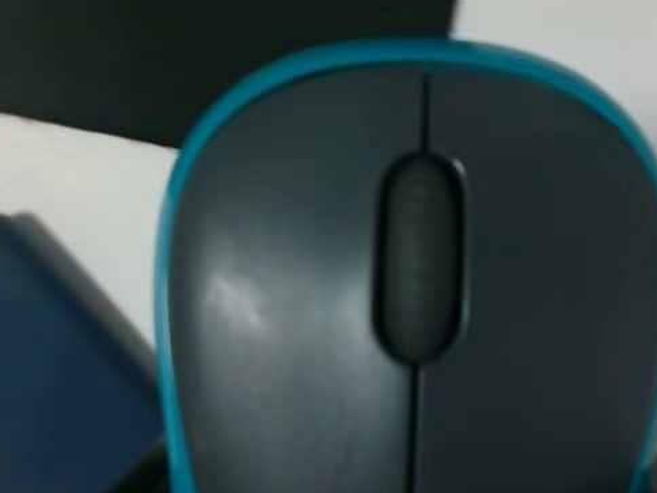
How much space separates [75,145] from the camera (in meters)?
0.225

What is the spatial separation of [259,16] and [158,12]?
2.4 centimetres

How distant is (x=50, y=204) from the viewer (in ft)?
0.757

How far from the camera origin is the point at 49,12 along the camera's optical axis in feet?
0.668

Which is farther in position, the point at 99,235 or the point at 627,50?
the point at 99,235

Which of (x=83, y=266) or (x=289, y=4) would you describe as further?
(x=83, y=266)

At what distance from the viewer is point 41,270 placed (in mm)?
233

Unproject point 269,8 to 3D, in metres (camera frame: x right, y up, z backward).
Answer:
(-0.014, 0.057, -0.200)

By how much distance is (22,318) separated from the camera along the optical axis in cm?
23.3

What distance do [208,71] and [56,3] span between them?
0.038 metres

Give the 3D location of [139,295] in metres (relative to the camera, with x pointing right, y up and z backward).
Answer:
(-0.055, -0.014, -0.238)

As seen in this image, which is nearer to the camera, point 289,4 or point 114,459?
point 289,4

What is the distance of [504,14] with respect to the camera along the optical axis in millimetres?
202

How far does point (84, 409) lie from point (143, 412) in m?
0.016

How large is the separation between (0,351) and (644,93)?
0.186 meters

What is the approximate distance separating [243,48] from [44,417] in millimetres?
121

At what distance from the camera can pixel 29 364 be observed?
0.236m

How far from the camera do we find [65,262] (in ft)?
0.774

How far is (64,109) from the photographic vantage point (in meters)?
0.217

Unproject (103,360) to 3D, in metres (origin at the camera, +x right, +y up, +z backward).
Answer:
(-0.065, -0.033, -0.238)
